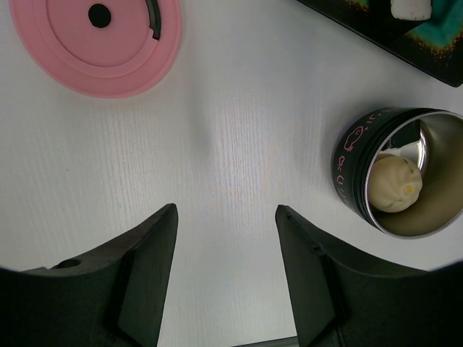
Prompt: quick check: the pink lid left or right of the tool tip
Response: Left.

Prompt: How far does the hand have to reach forward to get level with the pink lid?
Response: About 13.7 centimeters.

